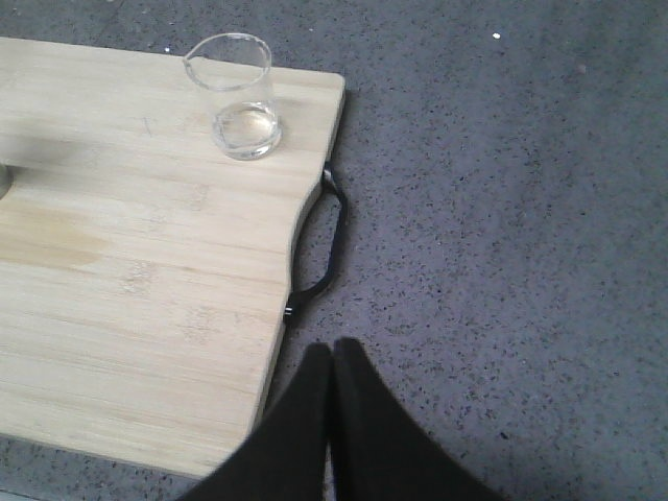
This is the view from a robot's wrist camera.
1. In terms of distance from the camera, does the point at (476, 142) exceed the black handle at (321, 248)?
Yes
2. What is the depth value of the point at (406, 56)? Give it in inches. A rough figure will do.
The depth is 16 inches.
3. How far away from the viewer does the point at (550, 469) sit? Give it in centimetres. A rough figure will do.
Roughly 24 centimetres from the viewpoint.
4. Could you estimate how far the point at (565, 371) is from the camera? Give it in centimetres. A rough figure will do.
26 centimetres.
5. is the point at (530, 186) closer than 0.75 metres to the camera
Yes
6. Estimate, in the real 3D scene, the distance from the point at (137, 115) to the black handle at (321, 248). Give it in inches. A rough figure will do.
approx 6 inches
